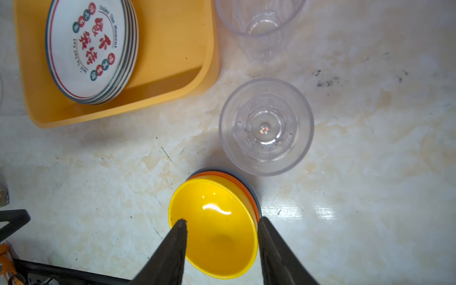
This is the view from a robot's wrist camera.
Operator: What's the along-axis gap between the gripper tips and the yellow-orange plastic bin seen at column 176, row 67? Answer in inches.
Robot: Approximately 8.7 inches.
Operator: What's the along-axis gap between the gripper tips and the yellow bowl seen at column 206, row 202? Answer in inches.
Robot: Approximately 3.1 inches.
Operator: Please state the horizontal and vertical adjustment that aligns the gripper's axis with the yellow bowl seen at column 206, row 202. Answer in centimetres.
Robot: Left: 1.7 centimetres, down: 6.9 centimetres.
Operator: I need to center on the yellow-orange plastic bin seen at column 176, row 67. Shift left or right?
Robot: Left.
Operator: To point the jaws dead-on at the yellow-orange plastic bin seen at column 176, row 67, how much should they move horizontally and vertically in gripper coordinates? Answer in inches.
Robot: Left: 2.8 inches, up: 2.4 inches.
